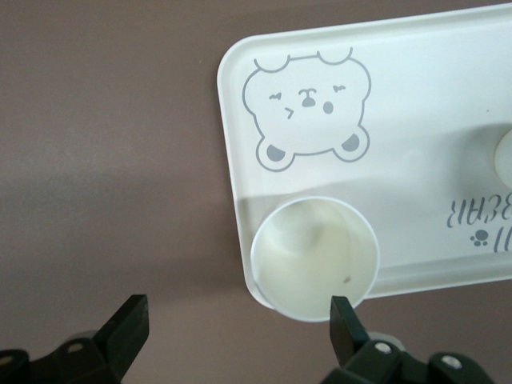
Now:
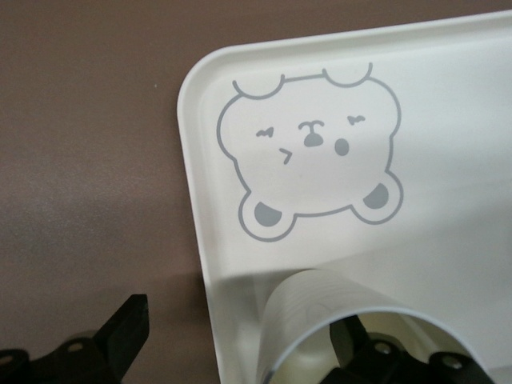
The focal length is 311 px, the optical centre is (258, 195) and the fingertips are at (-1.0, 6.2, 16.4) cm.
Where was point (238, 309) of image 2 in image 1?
[255, 217]
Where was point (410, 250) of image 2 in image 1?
[372, 181]
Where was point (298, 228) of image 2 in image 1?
[296, 163]
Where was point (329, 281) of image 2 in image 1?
[314, 197]
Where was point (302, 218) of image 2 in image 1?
[299, 156]
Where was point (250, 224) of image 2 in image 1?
[263, 159]
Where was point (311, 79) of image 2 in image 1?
[309, 59]
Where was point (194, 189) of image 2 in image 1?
[227, 134]
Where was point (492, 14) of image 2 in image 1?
[439, 13]
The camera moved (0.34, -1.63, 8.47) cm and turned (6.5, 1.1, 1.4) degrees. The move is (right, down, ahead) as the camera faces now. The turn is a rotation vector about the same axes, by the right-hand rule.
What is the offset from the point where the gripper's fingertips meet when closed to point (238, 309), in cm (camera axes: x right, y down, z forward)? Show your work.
In image 1: (255, 217)
Lens distortion: small
Corrected for the turn = (255, 217) rotated by (-6.5, -1.1, -1.4) degrees = (250, 253)
Disparity in y = 253 - 309 = -56 px
Pixels from centre = 253 - 195 = 58 px
Depth = (focal length * move down - pixels from centre * move ahead) / disparity = (311 * (-1.63) - 58 * 8.47) / (-56) = (-506.93 - 491.26) / (-56) = -998.19 / (-56) = 17.8 cm
Right of the camera = (x - centre x) * depth / focal length = (238 - 258) * 17.8 / 311 = -1.1 cm
Down from the camera = (y - centre y) * depth / focal length = (309 - 195) * 17.8 / 311 = 6.5 cm
Offset = (right, down, depth) - fingertips = (-1.1, 6.5, 17.8) - (-1.0, 6.2, 16.4) = (-0.1, 0.3, 1.4) cm
Between the fingers? maybe
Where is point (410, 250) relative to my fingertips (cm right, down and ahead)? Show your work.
In image 1: (372, 181)
Lens distortion: small
Corrected for the turn = (372, 181) rotated by (-6.5, -1.1, -1.4) degrees = (365, 214)
Disparity in x = 365 - 410 = -45 px
Pixels from centre = 365 - 258 = 107 px
Depth = (focal length * move right - pixels from centre * move ahead) / disparity = (311 * 0.34 - 107 * 8.47) / (-45) = (105.74 - 906.29) / (-45) = -800.55 / (-45) = 17.8 cm
Right of the camera = (x - centre x) * depth / focal length = (410 - 258) * 17.8 / 311 = 8.7 cm
Down from the camera = (y - centre y) * depth / focal length = (250 - 195) * 17.8 / 311 = 3.1 cm
Offset = (right, down, depth) - fingertips = (8.7, 3.1, 17.8) - (-1.0, 6.2, 16.4) = (9.7, -3.1, 1.4) cm
Between the fingers? no
